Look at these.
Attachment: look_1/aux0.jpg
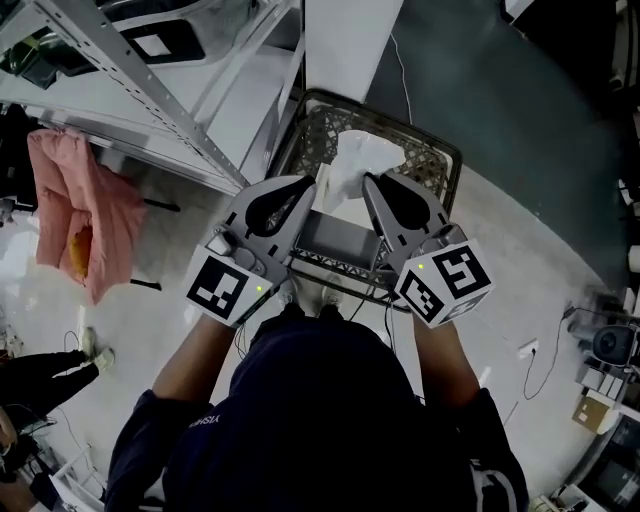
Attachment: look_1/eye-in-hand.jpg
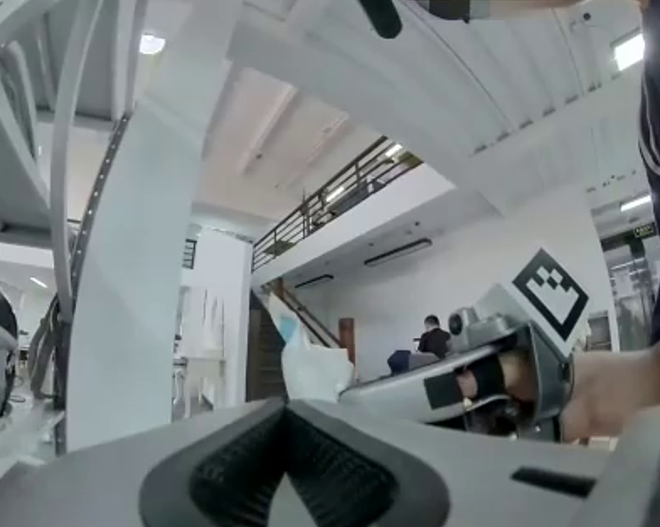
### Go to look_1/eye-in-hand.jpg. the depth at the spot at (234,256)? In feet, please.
9.6

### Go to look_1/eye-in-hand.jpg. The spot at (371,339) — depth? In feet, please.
14.3

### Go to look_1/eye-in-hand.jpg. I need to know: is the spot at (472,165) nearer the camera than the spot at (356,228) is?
Yes

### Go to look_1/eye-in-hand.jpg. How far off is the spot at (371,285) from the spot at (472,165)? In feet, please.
8.9

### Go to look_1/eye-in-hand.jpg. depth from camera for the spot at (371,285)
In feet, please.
15.1

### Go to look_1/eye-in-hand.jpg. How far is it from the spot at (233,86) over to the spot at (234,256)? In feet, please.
10.4

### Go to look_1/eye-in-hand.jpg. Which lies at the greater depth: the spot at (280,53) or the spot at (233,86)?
spot at (233,86)

